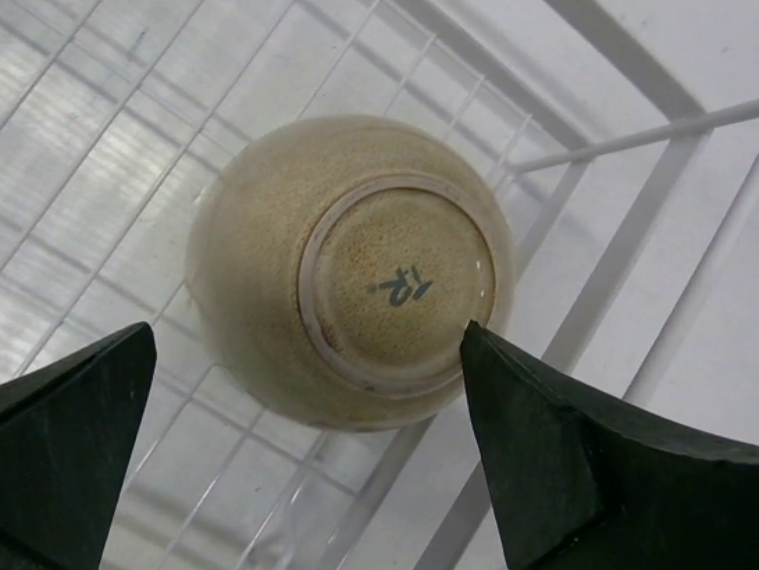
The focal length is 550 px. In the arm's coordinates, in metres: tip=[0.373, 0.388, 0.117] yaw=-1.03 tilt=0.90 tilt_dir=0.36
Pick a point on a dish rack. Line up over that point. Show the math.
Dish rack: pixel (68, 89)
Where the gripper would land: (305, 338)
Error right in the image ≈ -0.083 m
Error up in the image ≈ 0.094 m
Image right, in the arm's axes = (cos(yaw), sin(yaw)) = (cos(-1.03), sin(-1.03)) = (0.515, -0.857)
Image up, in the arm's axes = (-sin(yaw), cos(yaw)) = (0.857, 0.515)
Move = error right × image right + error up × image up = -0.083 × (0.515, -0.857) + 0.094 × (0.857, 0.515) = (0.038, 0.120) m
New position = tip + move = (0.373, 0.388) + (0.038, 0.120) = (0.411, 0.508) m
Length of the move = √(0.038² + 0.120²) = 0.126 m
Lined up to begin with (within 0.02 m)? 0.126 ≥ 0.02, so no
